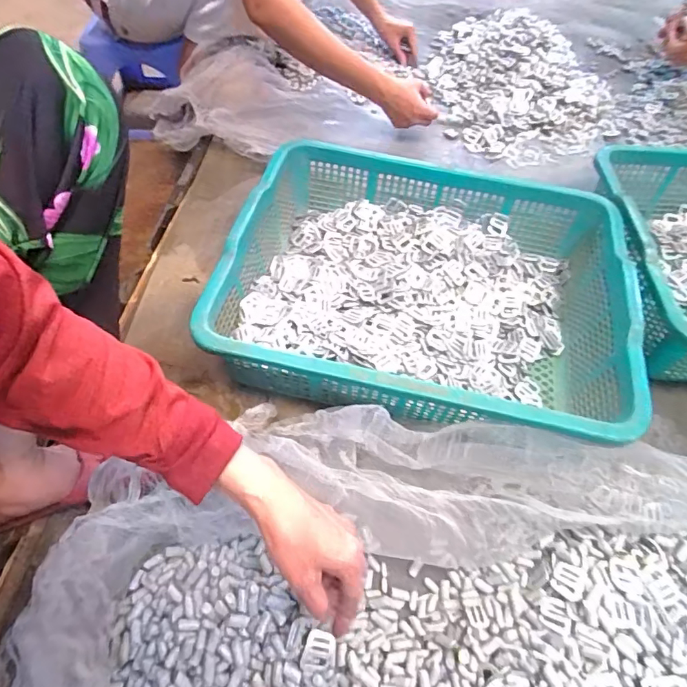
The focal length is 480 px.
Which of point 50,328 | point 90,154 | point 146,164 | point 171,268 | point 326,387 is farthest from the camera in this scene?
point 146,164

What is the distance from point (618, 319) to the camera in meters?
0.577

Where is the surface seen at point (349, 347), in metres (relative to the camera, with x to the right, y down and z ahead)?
(0.007, 0.005, 0.558)

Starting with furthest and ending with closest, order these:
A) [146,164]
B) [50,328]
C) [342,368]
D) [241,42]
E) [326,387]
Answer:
1. [146,164]
2. [241,42]
3. [326,387]
4. [342,368]
5. [50,328]

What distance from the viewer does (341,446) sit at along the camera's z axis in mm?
455

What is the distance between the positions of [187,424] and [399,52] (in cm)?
112.3

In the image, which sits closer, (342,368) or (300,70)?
(342,368)

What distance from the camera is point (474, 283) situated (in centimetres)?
65.6

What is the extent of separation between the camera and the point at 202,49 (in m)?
0.909

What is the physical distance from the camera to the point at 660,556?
1.547ft

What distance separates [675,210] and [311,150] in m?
0.657

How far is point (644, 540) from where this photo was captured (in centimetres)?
48.7

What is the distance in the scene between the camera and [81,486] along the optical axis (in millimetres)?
464

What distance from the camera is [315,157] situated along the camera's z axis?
69.6 centimetres

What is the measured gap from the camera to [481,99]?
1010 millimetres

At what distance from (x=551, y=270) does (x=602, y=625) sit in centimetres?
48.7

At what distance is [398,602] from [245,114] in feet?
2.762

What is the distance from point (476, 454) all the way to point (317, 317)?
241 millimetres

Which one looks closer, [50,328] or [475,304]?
[50,328]

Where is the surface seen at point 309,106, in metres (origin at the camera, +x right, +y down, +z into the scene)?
(-0.066, -0.460, 0.930)

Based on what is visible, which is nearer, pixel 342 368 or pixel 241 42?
pixel 342 368

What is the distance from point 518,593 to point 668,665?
122 millimetres

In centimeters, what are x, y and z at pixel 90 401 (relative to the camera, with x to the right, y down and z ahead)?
(-16.3, 3.8, 30.8)
